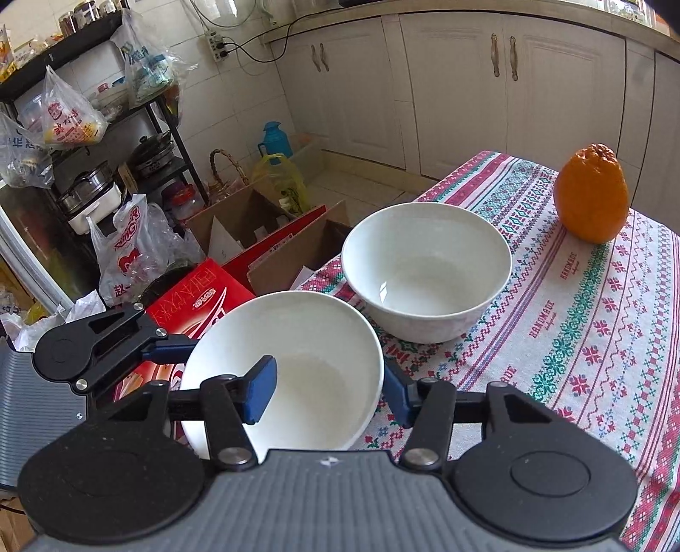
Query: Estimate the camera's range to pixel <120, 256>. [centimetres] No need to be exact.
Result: I'd estimate 94 cm.
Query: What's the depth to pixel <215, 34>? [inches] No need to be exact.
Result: Approximately 42 in.
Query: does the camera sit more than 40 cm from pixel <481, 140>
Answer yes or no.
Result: yes
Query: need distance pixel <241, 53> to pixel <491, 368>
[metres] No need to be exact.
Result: approx 1.72 m
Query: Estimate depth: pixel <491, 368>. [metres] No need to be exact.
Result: Roughly 0.18 m.
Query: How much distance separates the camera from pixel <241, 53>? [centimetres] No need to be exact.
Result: That's 123 cm.
